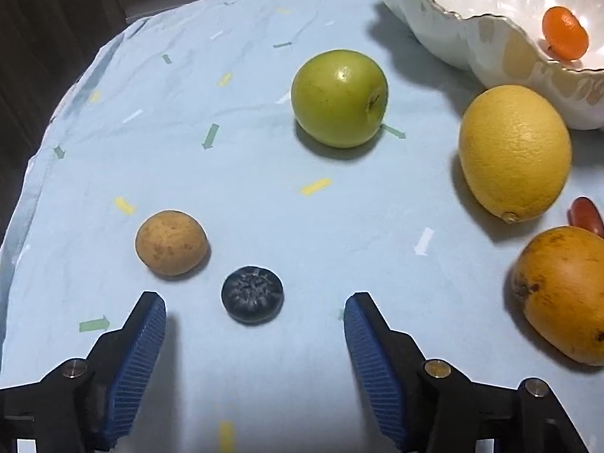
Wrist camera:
**Question:** Pulling a string tight with the lemon as the anchor and the blueberry as the far end, which way does it stretch in the image, right or left?
**Answer:** left

**Question:** Sweeping a ruler's edge top-to-bottom across the picture, which object does it meet first, the lemon or the blueberry?
**Answer:** the lemon

**Question:** For someone standing behind the camera and facing the same way, is the blueberry to their right or left of the lemon?
**Answer:** left

**Question:** If a loop walks image rows from top to bottom, which of the lemon or the blueberry does it hit first?
**Answer:** the lemon

